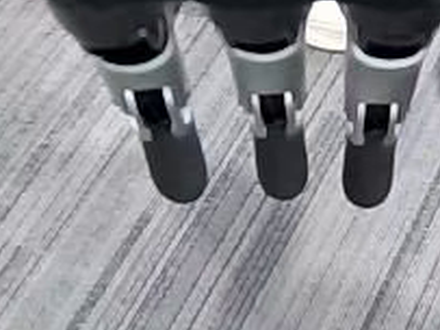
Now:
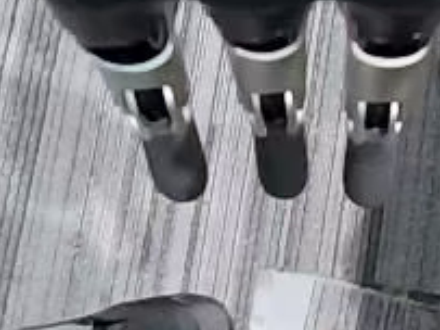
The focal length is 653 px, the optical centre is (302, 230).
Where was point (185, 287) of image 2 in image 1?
out of view
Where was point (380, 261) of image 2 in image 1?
out of view
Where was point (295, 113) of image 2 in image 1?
on the gripper
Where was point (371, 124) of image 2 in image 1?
on the gripper
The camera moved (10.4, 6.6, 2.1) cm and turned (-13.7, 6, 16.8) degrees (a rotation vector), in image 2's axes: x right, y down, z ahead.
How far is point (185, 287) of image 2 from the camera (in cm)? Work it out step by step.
Match in image 1: out of view, so can't triangulate
Depth: about 54.6 cm
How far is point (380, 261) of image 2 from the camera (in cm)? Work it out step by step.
Match in image 1: out of view, so can't triangulate
Depth: about 57.9 cm
